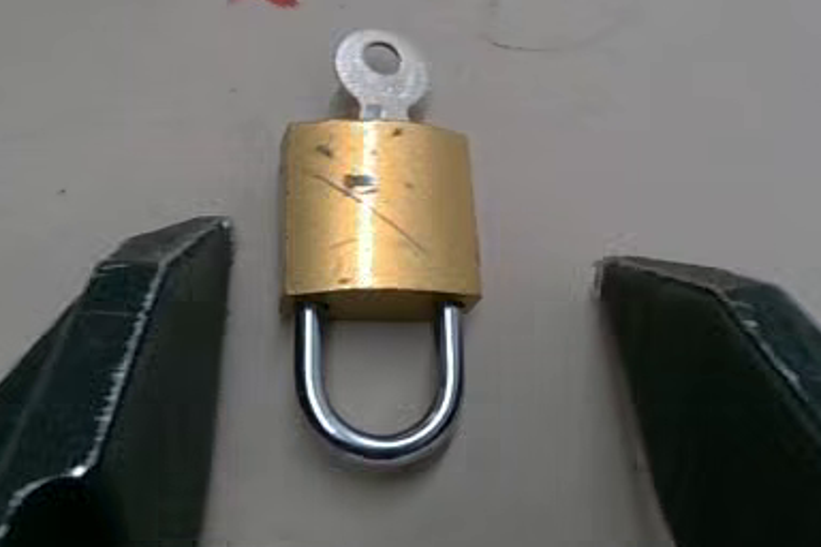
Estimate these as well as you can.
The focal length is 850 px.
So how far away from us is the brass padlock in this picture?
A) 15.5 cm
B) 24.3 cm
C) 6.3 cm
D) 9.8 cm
D)

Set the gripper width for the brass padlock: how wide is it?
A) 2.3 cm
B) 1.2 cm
A)

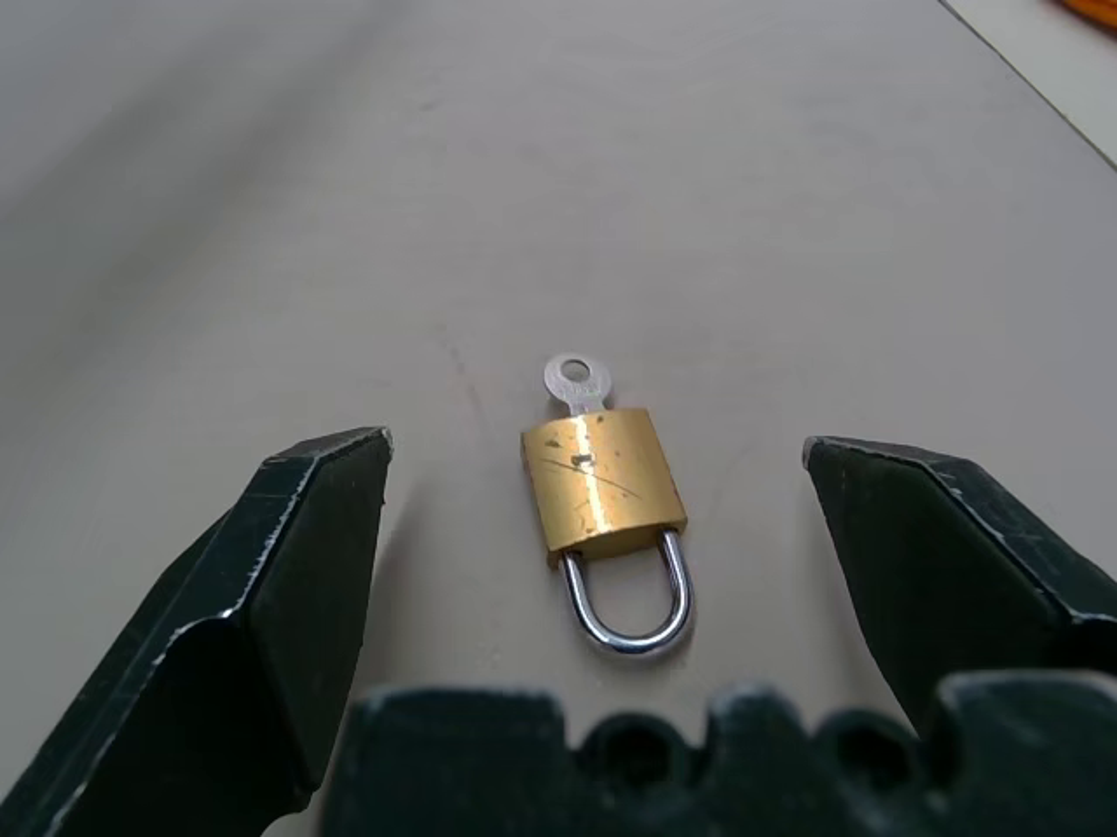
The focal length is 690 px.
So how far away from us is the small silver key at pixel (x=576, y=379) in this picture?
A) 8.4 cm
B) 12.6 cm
B)

